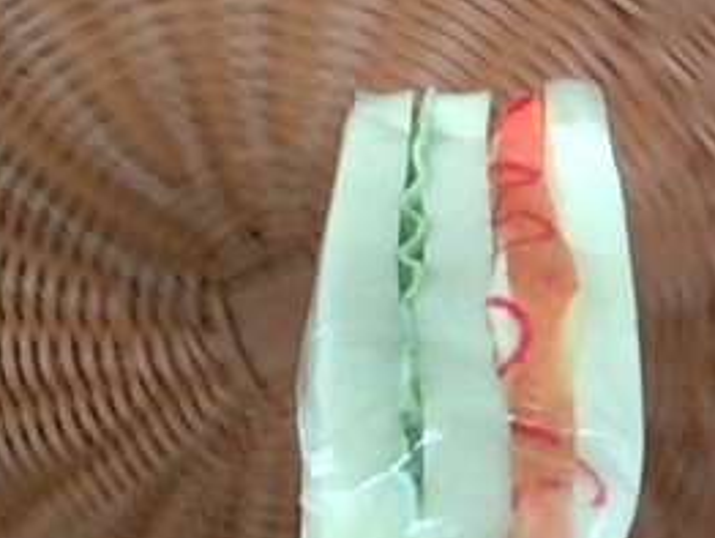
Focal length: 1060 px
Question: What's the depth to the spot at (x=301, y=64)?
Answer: Maybe 26.7 cm.

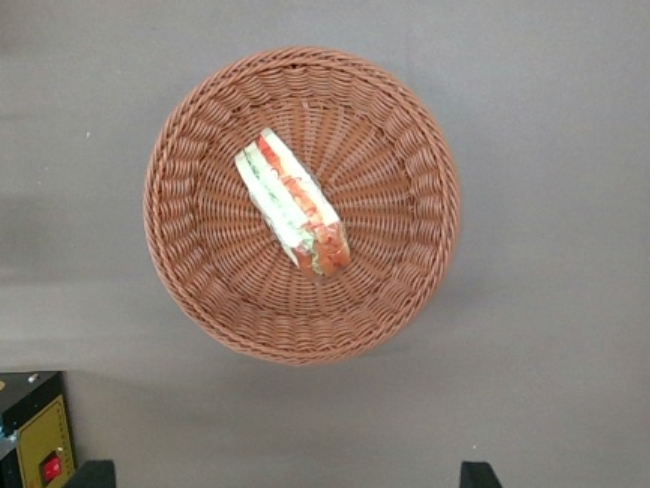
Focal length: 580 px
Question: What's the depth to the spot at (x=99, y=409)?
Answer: Maybe 63.4 cm.

